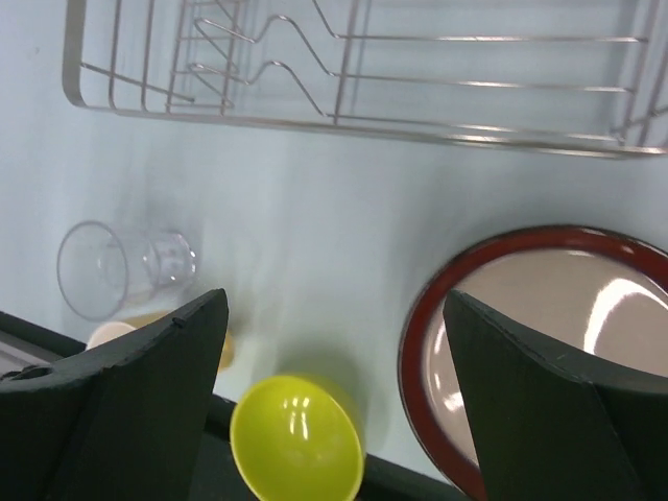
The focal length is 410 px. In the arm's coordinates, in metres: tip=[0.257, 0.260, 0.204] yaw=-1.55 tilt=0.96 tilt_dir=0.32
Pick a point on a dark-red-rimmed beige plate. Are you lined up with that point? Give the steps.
Dark-red-rimmed beige plate: pixel (539, 288)
Where the gripper would land if lowered vertically: (425, 269)
Gap right in the picture ~ 0.080 m
Gap up in the picture ~ -0.012 m
Picture right, in the arm's axes = (cos(yaw), sin(yaw)) = (cos(-1.55), sin(-1.55)) = (0.021, -1.000)
Picture up, in the arm's axes = (-sin(yaw), cos(yaw)) = (1.000, 0.021)
Move = gap right * picture right + gap up * picture up = 0.080 * (0.021, -1.000) + (-0.012) * (1.000, 0.021) = (-0.010, -0.080) m
Target = tip + move = (0.257, 0.260) + (-0.010, -0.080) = (0.247, 0.180) m
Distance to move = sqrt((-0.010)**2 + (-0.080)**2) = 0.081 m
Lined up (within 0.02 m)? 0.081 >= 0.02, so no
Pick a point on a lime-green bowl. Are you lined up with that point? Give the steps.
Lime-green bowl: pixel (297, 438)
Where the gripper would land if lowered vertically: (425, 269)
Gap right in the picture ~ -0.104 m
Gap up in the picture ~ -0.144 m
Picture right, in the arm's axes = (cos(yaw), sin(yaw)) = (cos(-1.55), sin(-1.55)) = (0.021, -1.000)
Picture up, in the arm's axes = (-sin(yaw), cos(yaw)) = (1.000, 0.021)
Move = gap right * picture right + gap up * picture up = -0.104 * (0.021, -1.000) + (-0.144) * (1.000, 0.021) = (-0.146, 0.101) m
Target = tip + move = (0.257, 0.260) + (-0.146, 0.101) = (0.111, 0.361) m
Distance to move = sqrt((-0.146)**2 + 0.101**2) = 0.178 m
Lined up (within 0.02 m)? 0.178 >= 0.02, so no
